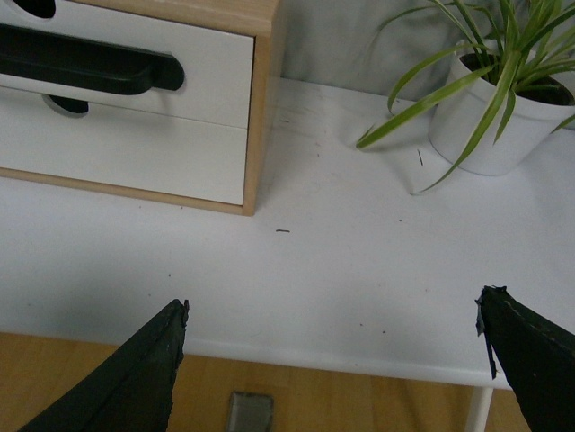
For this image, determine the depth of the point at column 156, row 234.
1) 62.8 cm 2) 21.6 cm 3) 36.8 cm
3

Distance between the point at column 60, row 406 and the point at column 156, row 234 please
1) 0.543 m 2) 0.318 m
2

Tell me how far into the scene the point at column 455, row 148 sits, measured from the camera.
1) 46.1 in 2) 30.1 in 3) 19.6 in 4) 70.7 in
3

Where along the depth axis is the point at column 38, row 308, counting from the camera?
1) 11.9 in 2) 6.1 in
1

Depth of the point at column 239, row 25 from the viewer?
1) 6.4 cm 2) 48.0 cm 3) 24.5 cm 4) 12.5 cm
3

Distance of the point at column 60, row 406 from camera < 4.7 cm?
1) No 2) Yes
1

